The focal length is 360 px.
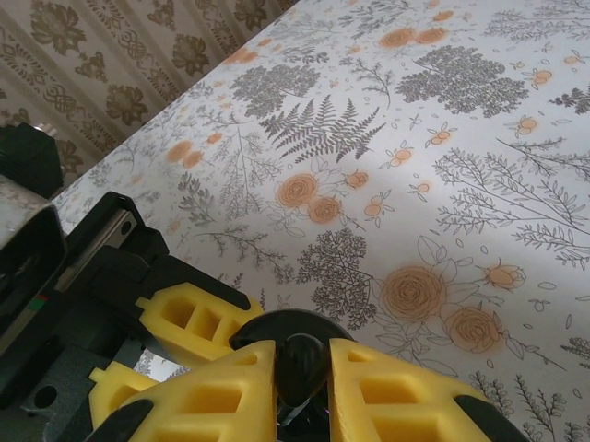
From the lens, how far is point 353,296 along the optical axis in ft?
0.82

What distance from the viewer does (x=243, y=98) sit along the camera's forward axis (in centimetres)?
48.9

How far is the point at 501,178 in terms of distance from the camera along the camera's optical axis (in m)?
0.26

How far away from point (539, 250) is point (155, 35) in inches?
24.52

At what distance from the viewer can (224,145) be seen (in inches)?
17.12

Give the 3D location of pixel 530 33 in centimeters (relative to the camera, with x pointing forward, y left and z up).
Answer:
(33.6, -22.0, 17.7)

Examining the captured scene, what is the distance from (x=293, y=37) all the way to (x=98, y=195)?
1.197 feet

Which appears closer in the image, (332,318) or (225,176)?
(332,318)

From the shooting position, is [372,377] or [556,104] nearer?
[372,377]

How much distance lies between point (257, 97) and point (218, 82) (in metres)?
0.12

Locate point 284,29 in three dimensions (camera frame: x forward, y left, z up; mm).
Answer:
(572, 21, 305)

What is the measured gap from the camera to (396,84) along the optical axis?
371 millimetres

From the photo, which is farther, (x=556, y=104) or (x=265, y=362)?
(x=556, y=104)

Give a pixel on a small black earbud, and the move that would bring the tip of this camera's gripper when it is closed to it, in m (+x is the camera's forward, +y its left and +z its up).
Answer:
(301, 360), offset (-0.012, 0.000, 0.004)

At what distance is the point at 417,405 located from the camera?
0.06m

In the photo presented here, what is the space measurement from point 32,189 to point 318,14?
571 millimetres

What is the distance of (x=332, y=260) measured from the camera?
274 millimetres

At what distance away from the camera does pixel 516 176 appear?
0.831 ft
